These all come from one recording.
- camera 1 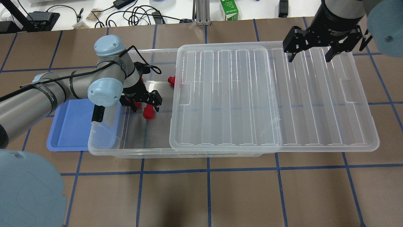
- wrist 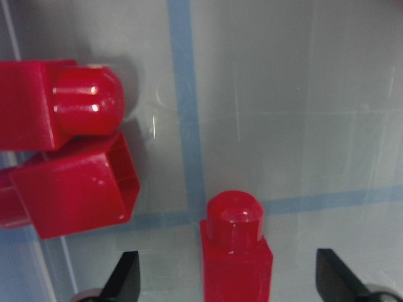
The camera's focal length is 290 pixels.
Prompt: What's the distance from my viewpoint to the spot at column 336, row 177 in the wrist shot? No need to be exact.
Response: Approximately 17 cm.

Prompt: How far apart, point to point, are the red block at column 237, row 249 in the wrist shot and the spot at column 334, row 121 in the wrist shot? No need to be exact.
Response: Approximately 8 cm.

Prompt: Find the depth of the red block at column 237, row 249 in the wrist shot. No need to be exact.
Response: Approximately 13 cm.

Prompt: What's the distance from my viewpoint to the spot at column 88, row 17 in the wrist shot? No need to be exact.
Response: Approximately 13 cm.

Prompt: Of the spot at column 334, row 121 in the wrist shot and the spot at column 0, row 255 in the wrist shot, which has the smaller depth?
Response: The spot at column 0, row 255 in the wrist shot.

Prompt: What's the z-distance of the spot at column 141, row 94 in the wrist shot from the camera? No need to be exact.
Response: Approximately 14 cm.

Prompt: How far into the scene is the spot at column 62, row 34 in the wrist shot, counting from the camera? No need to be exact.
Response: Approximately 13 cm.

